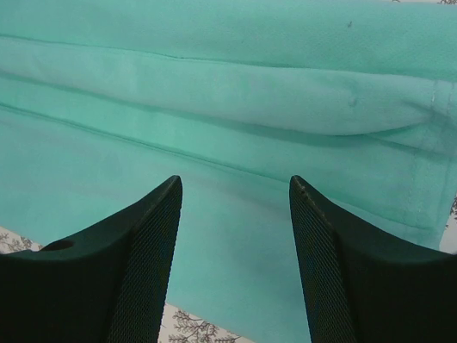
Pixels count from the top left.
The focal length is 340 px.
Looking down the gripper's axis, how far ahead of the tips is the teal cloth at pixel 102,90 (inches)? Digits only. Answer: 4.0
Is the teal cloth at pixel 102,90 on the gripper's right or left side? Answer: left
